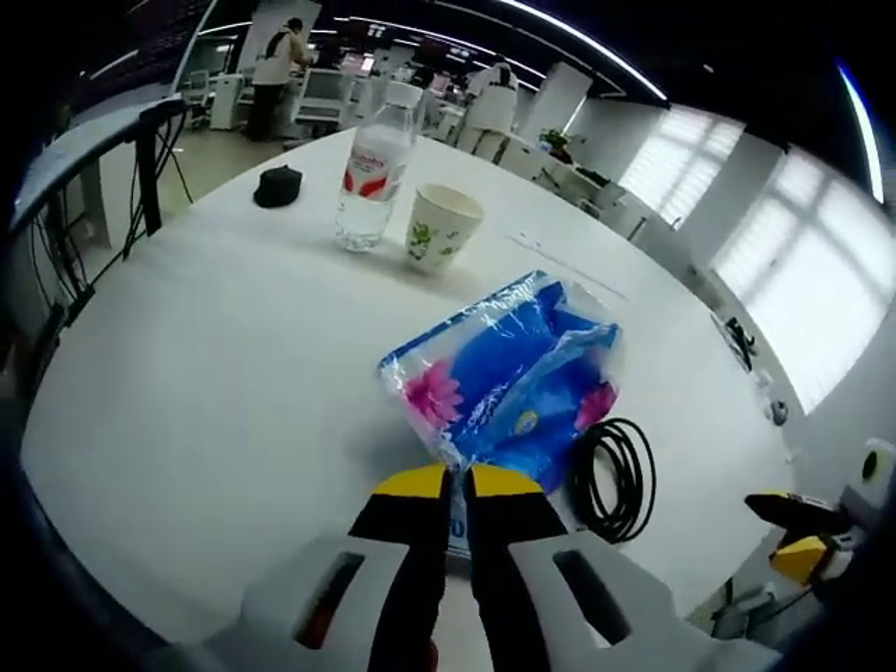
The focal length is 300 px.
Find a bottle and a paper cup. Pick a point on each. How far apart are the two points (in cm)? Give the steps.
Bottle: at (387, 136), depth ≈ 21.0 cm
Paper cup: at (445, 217), depth ≈ 25.8 cm
Difference in the image plane ≈ 8.2 cm
Depth difference = 25.8 − 21.0 = 4.8 cm
Straight-line distance = √(difference in the image plane² + depth difference²) = √(8.2² + 4.8²) = 9.5 cm
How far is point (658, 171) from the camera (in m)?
2.997
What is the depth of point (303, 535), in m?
0.118
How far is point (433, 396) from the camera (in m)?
0.131
